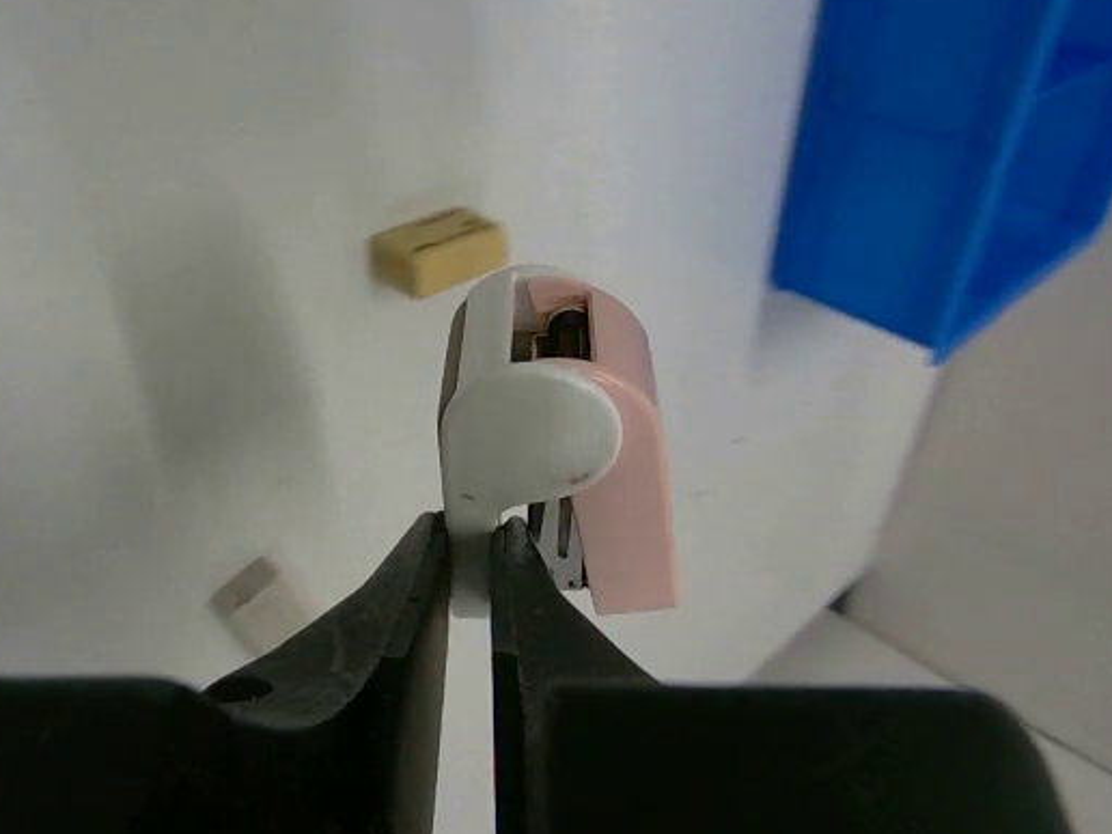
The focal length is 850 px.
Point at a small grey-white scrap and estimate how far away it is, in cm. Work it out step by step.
Position in the image: (257, 589)
Endpoints: (232, 631), (290, 583)
Size in the image = √((290 − 232)² + (631 − 583)²) = 75 px
Real size ≈ 2.2 cm
Distance = focal length × real size ÷ size in the image = 850 × 2.2 ÷ 75 = 24.9 cm
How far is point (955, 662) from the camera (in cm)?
75.5
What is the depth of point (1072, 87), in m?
0.431
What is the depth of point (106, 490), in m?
0.214
